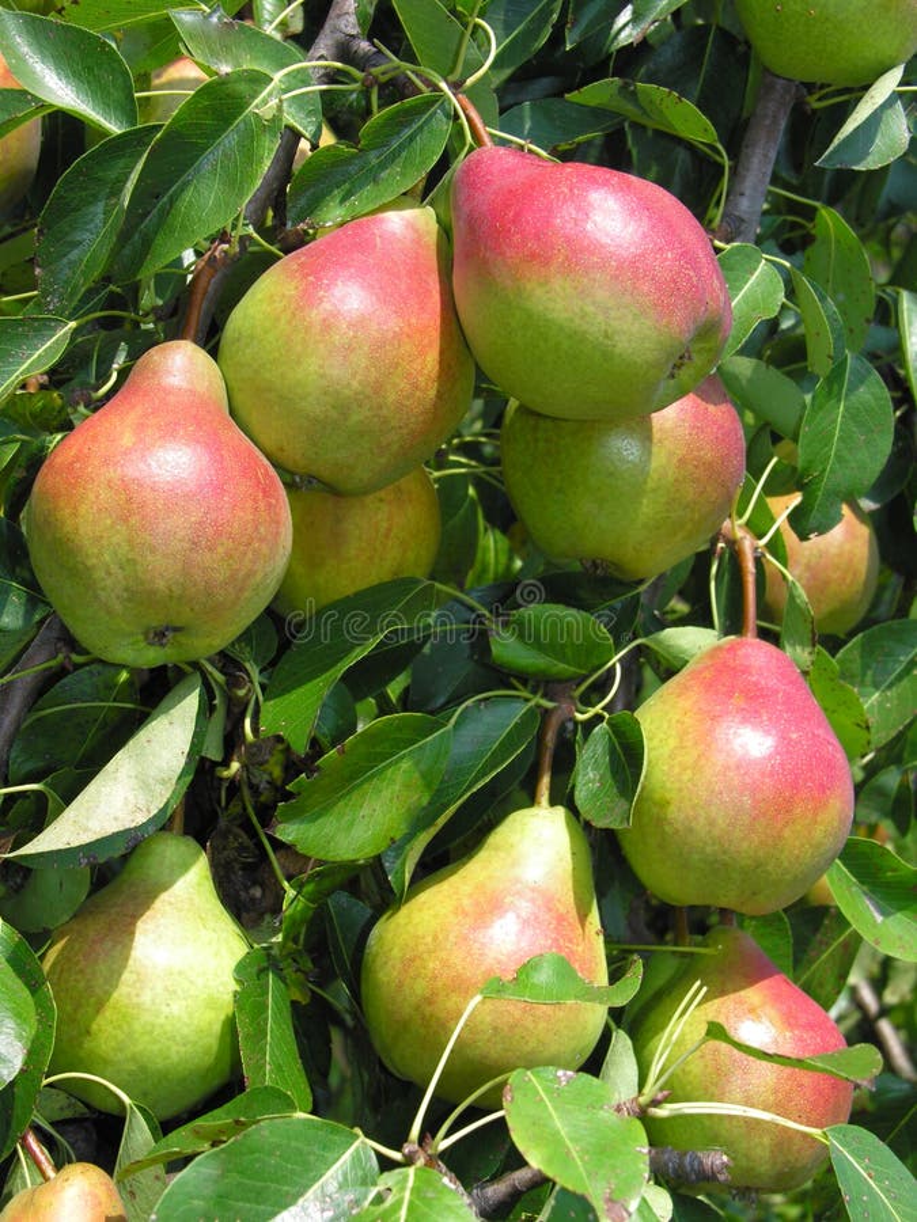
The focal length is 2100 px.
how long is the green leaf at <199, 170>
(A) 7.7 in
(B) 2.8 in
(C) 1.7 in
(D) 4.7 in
(B)
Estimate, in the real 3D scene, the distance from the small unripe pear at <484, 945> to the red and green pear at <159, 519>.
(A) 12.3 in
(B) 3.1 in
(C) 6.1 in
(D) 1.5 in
(C)
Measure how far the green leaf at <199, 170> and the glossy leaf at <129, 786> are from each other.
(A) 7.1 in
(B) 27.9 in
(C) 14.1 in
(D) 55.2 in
(A)
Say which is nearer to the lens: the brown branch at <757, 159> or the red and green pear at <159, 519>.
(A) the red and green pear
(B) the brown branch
(A)
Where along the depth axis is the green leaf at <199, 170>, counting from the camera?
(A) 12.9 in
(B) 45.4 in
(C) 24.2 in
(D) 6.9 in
(C)
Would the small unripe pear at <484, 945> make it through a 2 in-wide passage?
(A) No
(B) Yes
(A)
